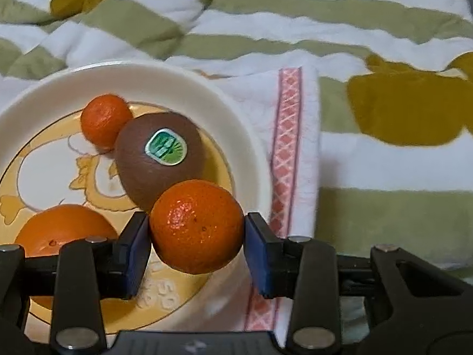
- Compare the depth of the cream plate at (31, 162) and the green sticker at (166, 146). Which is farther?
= cream plate
